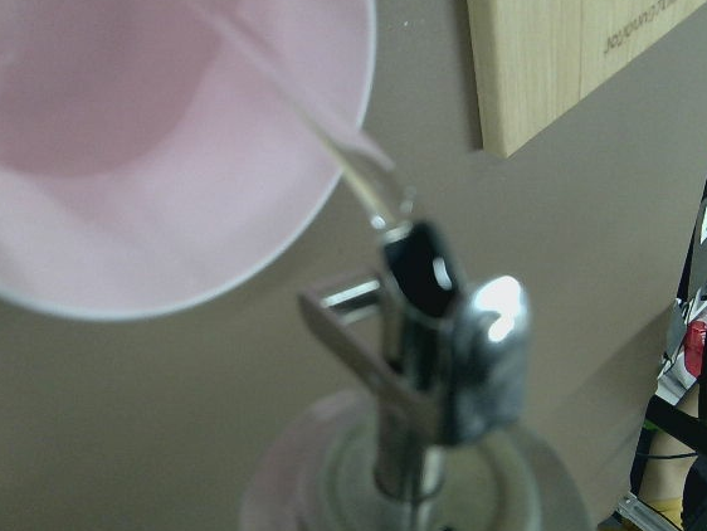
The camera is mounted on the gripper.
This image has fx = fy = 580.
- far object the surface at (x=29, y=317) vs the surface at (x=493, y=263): the surface at (x=493, y=263)
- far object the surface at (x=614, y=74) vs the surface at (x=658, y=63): the surface at (x=658, y=63)
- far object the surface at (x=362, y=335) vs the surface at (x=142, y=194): the surface at (x=362, y=335)
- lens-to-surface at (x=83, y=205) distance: 12 centimeters
